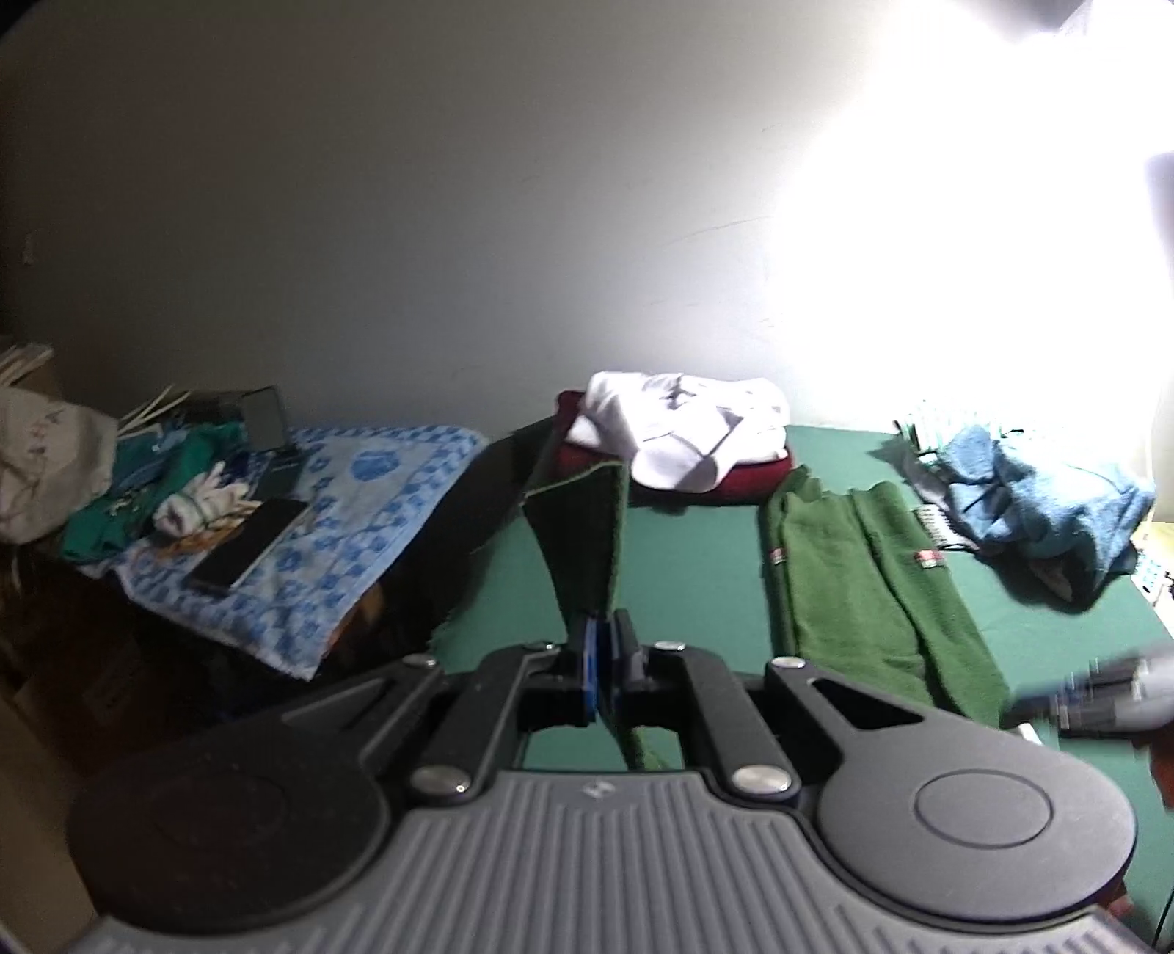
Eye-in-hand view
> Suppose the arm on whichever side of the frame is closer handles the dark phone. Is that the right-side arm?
no
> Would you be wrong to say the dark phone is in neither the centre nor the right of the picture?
no
